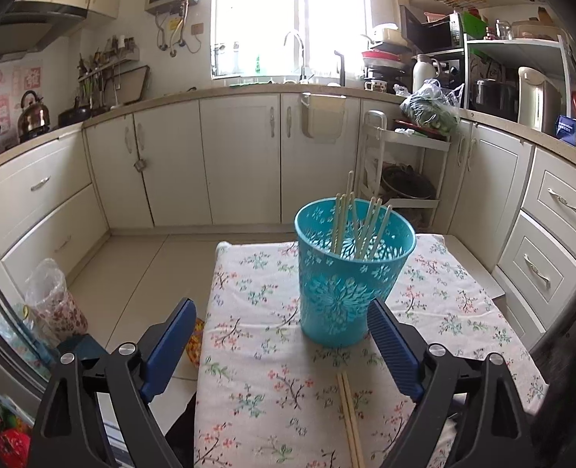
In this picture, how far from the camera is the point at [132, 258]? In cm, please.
Looks like 109.3 centimeters.
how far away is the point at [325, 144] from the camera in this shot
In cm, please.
It's roughly 105.3 centimeters from the lens.
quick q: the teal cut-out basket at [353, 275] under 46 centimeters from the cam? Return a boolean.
True
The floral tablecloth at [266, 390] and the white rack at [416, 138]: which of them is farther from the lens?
The white rack is further away.
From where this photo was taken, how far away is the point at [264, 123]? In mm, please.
It's about 994 millimeters away.
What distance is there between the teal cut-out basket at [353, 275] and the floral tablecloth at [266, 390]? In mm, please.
About 169 millimeters.
